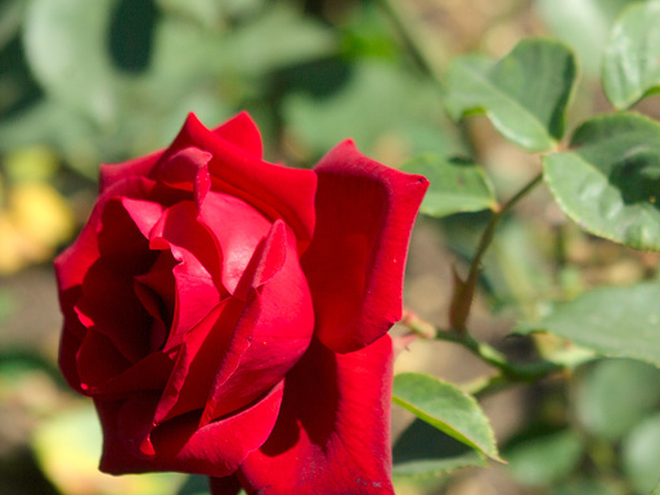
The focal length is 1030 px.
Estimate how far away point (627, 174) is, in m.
0.231
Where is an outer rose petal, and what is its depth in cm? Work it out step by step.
Location: (360, 246)
Edge pixels: (350, 351), (368, 158)
Size in pixels = √((368 - 350)² + (351 - 158)²) = 194 px
True size ≈ 4.1 cm
Depth = focal length · true size / size in pixels = 1030 · 4.1 / 194 = 21.8 cm
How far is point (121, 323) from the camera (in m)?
0.219
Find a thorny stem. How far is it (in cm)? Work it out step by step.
Location: (479, 257)
Edge pixels: (452, 325), (539, 174)
Size in pixels = √((539 - 452)² + (325 - 174)²) = 174 px
True size ≈ 4.2 cm
Depth = focal length · true size / size in pixels = 1030 · 4.2 / 174 = 24.9 cm
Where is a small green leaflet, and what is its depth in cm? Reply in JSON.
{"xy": [624, 181], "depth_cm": 23.0}
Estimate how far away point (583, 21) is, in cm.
36.0
